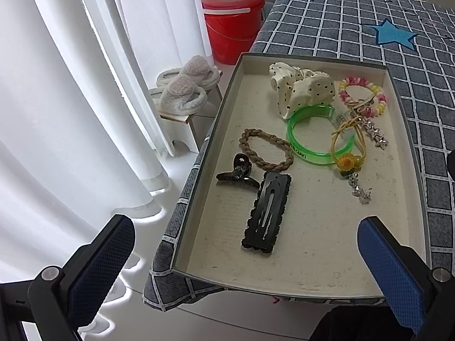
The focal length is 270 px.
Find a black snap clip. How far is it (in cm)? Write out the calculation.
Position in the image: (268, 212)
Opposite edges: (253, 207), (282, 216)
Apparent size = sqrt((282 - 253)**2 + (216 - 207)**2) = 30 px
True size ~ 2.8 cm
Depth = focal length * true size / apparent size = 270 * 2.8 / 30 = 25.2 cm
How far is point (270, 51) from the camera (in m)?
0.415
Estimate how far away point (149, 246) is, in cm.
80.8
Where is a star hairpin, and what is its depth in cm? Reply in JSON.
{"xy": [376, 139], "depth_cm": 28.1}
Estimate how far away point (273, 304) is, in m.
0.668
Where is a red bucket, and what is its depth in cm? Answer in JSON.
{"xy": [229, 35], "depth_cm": 118.1}
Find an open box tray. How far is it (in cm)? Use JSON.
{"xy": [408, 157], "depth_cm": 24.1}
